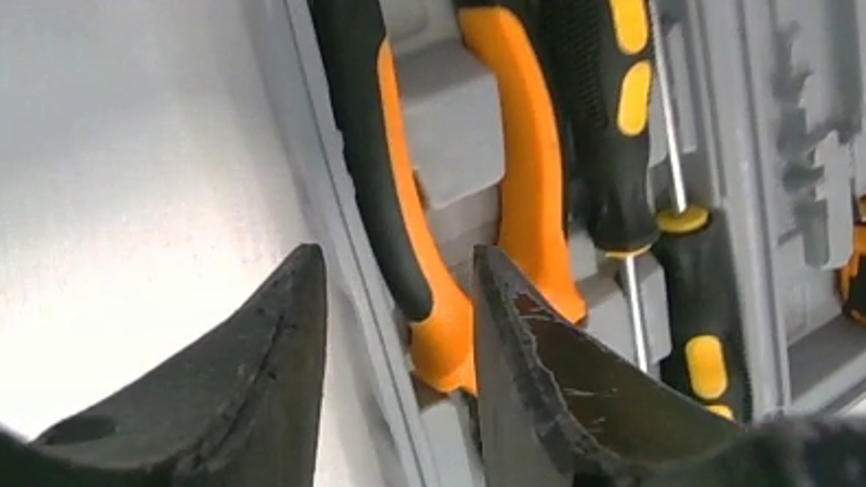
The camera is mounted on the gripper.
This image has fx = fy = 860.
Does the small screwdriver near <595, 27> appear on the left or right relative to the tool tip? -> right
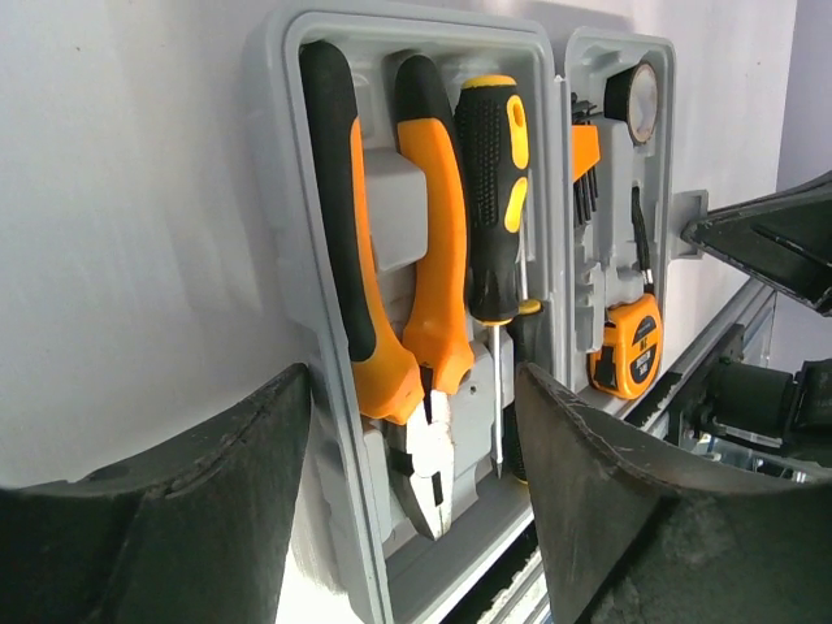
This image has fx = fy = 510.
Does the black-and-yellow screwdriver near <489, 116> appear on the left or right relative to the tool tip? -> right
